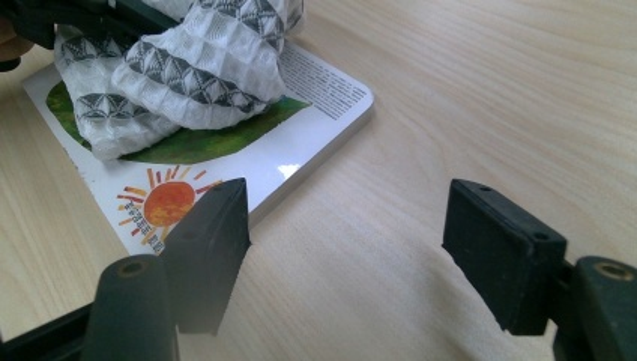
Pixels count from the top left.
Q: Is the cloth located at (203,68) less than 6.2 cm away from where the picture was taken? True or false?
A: False
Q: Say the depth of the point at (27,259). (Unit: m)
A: About 0.150 m
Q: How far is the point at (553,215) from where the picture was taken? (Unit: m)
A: About 0.124 m
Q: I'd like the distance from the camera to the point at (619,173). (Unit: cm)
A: About 12.9 cm
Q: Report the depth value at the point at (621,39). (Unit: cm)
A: About 16.3 cm
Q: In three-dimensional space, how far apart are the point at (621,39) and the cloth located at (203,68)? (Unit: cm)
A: About 20.2 cm
